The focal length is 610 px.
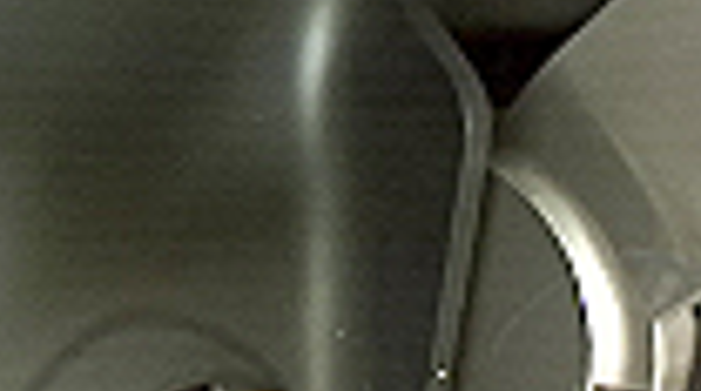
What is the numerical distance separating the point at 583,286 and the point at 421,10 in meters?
0.095

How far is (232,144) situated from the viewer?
0.597ft

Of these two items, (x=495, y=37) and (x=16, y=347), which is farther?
(x=495, y=37)

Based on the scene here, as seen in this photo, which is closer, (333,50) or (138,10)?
(138,10)

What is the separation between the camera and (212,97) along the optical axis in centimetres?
17.4

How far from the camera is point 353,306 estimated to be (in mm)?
215

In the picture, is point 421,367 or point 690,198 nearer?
point 690,198

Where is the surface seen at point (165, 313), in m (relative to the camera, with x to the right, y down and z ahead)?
(-0.058, 0.037, 0.184)

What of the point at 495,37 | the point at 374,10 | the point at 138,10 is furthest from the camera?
the point at 495,37

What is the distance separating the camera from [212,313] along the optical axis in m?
0.193

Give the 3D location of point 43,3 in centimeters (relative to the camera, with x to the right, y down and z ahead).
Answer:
(-7.7, -4.8, 14.3)

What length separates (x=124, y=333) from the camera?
178 millimetres

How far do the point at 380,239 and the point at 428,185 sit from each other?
0.084ft

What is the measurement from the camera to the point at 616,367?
178mm

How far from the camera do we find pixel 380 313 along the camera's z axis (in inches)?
8.38

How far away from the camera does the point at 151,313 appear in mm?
181

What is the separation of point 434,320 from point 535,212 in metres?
0.050

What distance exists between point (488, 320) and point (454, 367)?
2.9 centimetres

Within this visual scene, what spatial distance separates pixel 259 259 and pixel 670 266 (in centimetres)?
12.0

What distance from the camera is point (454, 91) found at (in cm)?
17.9

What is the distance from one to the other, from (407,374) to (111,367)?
0.102 meters

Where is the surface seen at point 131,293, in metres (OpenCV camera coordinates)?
(-0.066, 0.029, 0.176)

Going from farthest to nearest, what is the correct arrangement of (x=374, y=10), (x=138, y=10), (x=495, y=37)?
(x=495, y=37), (x=374, y=10), (x=138, y=10)
